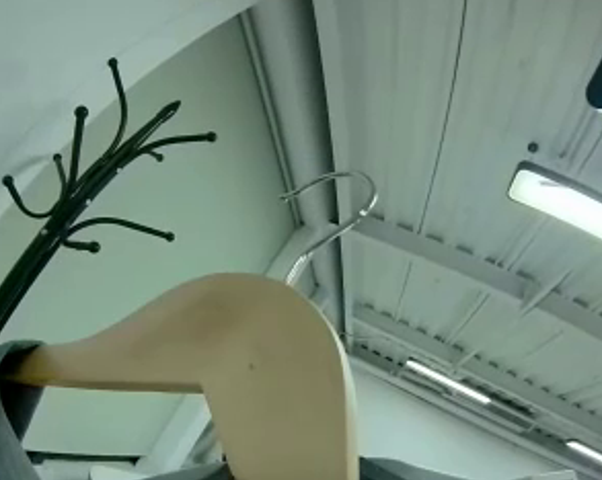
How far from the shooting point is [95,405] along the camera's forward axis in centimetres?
114.4

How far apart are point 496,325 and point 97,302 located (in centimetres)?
290.3

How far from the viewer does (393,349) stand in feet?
12.084

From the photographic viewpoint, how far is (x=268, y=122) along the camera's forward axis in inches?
65.92

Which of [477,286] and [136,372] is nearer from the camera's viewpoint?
[136,372]

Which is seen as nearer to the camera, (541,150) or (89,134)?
(89,134)

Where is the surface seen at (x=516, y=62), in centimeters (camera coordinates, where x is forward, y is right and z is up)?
(112.4, 87.7, 78.6)

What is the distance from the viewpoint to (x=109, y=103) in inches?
30.43

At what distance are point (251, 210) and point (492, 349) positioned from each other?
2700 millimetres

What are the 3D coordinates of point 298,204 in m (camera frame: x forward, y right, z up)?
(2.238, -0.014, 0.256)

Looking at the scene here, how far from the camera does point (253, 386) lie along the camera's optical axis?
83mm

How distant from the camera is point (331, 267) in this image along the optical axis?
2.817 meters

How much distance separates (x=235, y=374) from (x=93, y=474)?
1384mm

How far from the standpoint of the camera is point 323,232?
237.6 centimetres

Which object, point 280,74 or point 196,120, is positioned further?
point 280,74

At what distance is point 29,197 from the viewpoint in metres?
0.731

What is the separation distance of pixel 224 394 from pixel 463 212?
2.071 m

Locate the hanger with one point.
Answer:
[282, 411]
